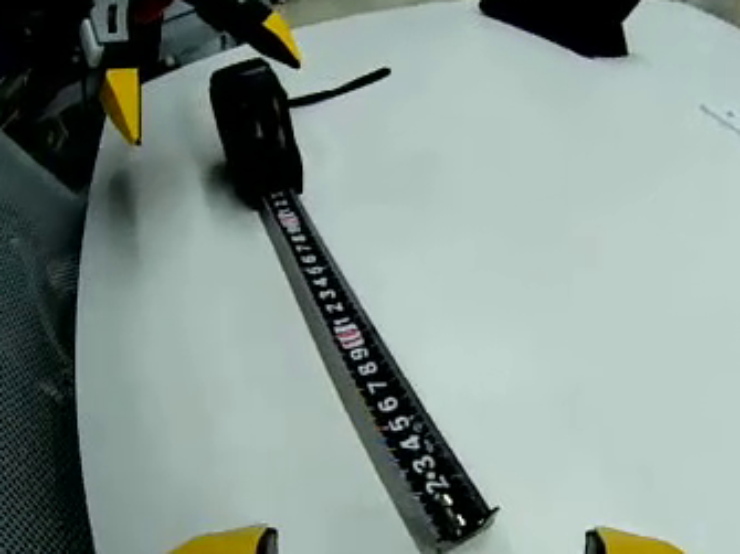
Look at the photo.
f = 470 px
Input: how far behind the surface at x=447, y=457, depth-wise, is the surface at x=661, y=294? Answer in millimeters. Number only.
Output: 43
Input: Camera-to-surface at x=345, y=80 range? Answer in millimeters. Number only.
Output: 433
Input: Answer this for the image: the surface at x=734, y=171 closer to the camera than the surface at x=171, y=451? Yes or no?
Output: No.
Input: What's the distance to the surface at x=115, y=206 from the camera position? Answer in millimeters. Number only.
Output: 344
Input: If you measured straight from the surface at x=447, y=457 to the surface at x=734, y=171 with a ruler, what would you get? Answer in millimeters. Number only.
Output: 317
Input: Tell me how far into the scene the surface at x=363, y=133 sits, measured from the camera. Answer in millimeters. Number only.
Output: 354
